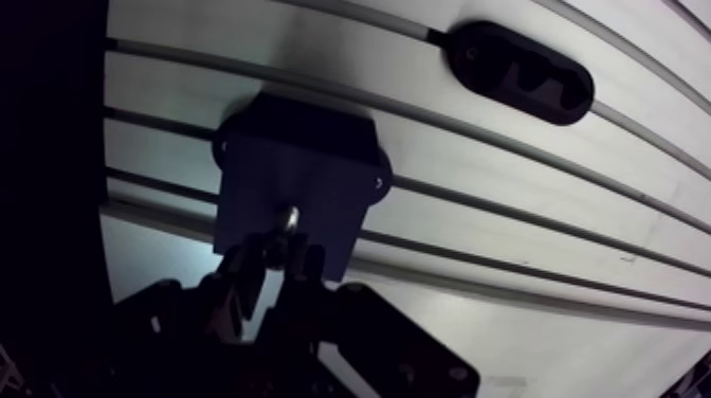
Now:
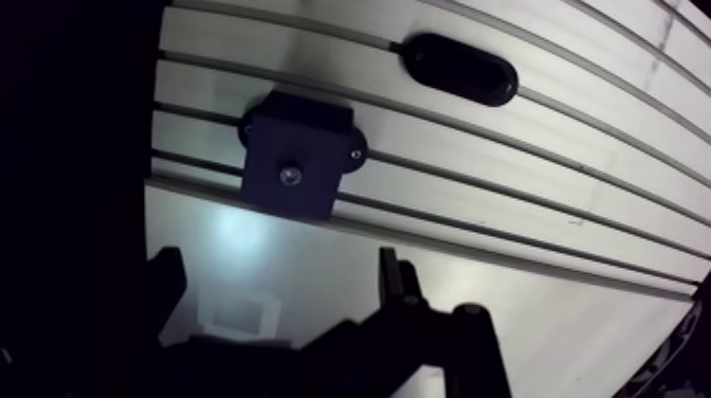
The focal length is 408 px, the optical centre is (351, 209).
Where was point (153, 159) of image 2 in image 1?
[109, 179]
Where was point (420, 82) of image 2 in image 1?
[470, 88]
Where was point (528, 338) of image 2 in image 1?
[556, 377]
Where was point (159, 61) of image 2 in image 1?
[107, 53]
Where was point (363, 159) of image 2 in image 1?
[386, 189]
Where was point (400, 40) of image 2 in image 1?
[444, 28]
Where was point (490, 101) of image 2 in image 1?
[559, 119]
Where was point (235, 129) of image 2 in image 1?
[208, 144]
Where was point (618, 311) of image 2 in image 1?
[652, 346]
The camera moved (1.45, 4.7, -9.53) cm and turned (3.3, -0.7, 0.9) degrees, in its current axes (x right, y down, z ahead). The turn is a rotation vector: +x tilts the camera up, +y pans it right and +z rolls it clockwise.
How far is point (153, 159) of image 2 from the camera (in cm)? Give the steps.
Match in image 1: (109, 179)
Lens distortion: too large to triangulate
Depth: about 37.3 cm
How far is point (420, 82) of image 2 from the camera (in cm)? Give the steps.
Match in image 1: (470, 88)
Lens distortion: too large to triangulate
Depth: about 32.6 cm
